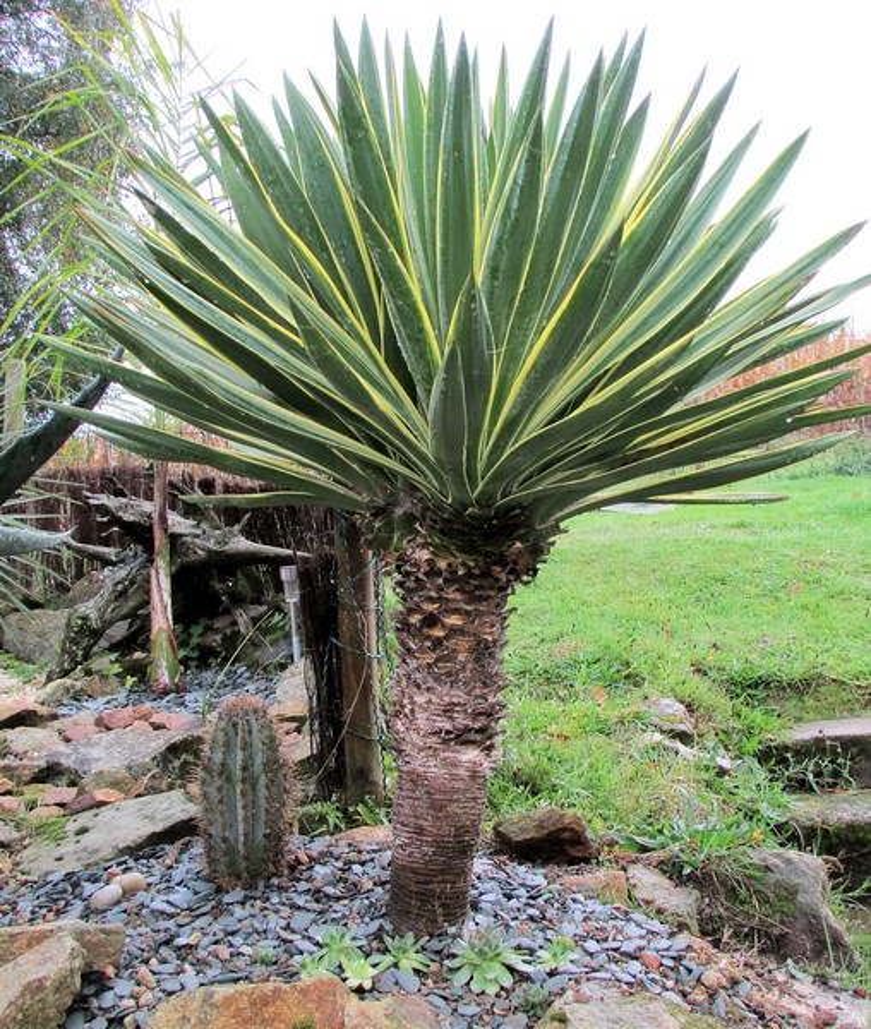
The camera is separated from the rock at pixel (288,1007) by 130.8 cm.
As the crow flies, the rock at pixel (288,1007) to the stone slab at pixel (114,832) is 70.7 cm.
